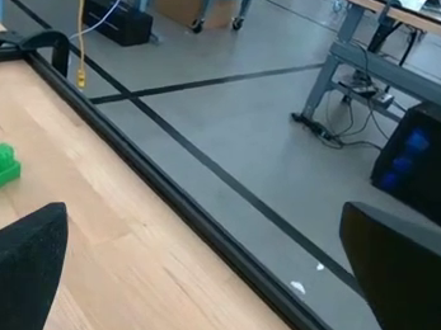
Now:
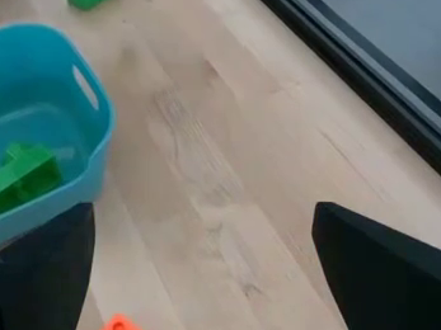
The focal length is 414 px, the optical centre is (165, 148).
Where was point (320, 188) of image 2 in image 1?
[165, 325]
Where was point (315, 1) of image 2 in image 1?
[170, 131]
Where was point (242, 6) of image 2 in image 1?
[94, 154]
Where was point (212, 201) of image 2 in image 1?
out of view
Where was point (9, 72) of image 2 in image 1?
out of view
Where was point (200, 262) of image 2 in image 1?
out of view
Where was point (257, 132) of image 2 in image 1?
[107, 275]
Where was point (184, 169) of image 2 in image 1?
hidden
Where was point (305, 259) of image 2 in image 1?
out of view
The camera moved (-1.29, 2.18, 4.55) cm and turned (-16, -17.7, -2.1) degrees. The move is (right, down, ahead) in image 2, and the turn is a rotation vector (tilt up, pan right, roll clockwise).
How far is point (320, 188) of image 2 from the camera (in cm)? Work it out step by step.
Match in image 1: (165, 325)
Lens distortion: small
Without the rotation = (165, 325) rotated by (16, 17.7, 2.1) degrees = (288, 206)
Parallax in x = 288 - 320 = -32 px
Pixels from centre = 288 - 165 = 123 px
Depth = (focal length * move right - pixels from centre * move ahead) / parallax = (414 * (-1.29) - 123 * 4.55) / (-32) = (-534.06 - 559.65) / (-32) = -1093.71 / (-32) = 34.2 cm
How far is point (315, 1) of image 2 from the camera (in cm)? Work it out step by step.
Match in image 1: (170, 131)
Lens distortion: small
Without the rotation = (170, 131) rotated by (16, 17.7, 2.1) degrees = (311, 8)
Parallax in y = 8 - 1 = 7 px, too small to triangulate
Depth ≈ 200.9 cm
